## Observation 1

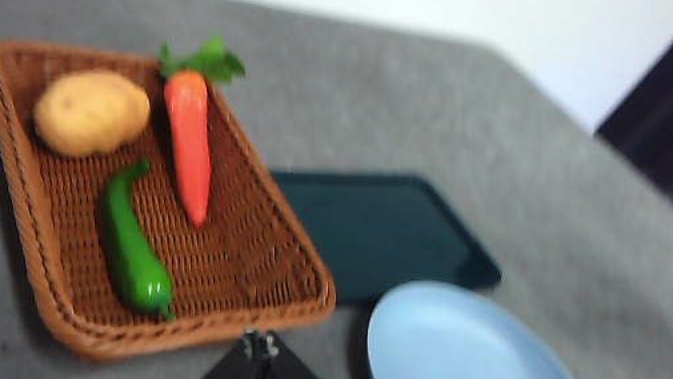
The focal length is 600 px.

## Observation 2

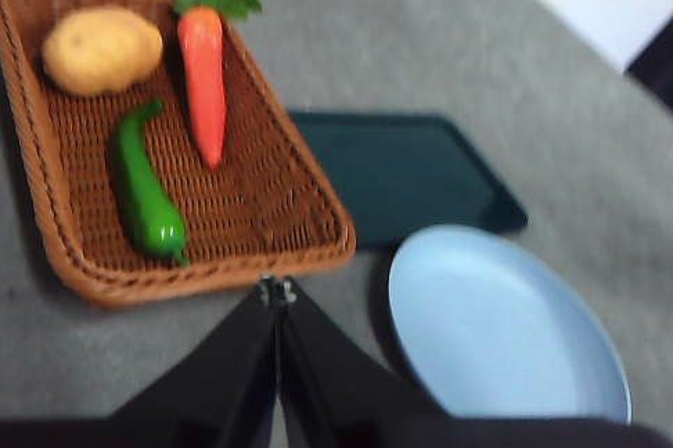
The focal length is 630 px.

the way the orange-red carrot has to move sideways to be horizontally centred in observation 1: right.
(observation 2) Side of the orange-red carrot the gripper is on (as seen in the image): right
